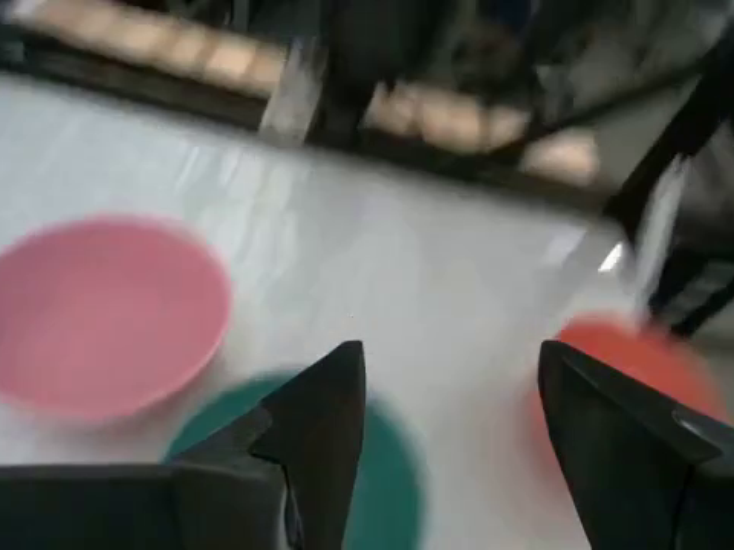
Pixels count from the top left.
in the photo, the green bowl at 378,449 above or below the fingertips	Below.
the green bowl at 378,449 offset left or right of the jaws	Left by 2.9 centimeters.
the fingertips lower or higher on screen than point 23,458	Higher.
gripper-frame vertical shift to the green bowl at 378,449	Down by 16.2 centimeters.
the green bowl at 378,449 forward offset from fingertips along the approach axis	17.2 centimeters.
